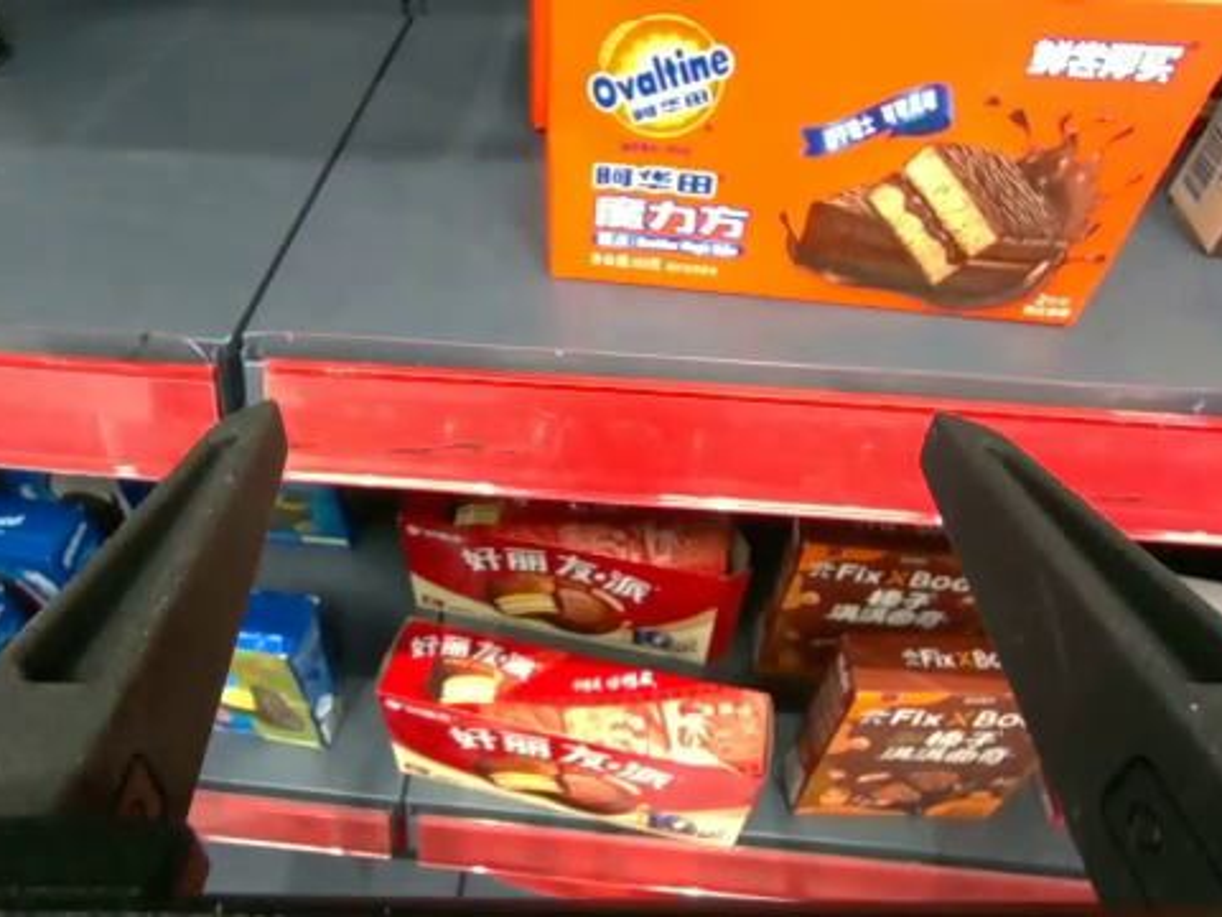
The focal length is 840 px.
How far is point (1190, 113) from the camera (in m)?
0.210
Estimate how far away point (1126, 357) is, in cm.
25.2
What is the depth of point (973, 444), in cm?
11.1
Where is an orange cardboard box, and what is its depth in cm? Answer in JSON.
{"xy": [889, 141], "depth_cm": 22.8}
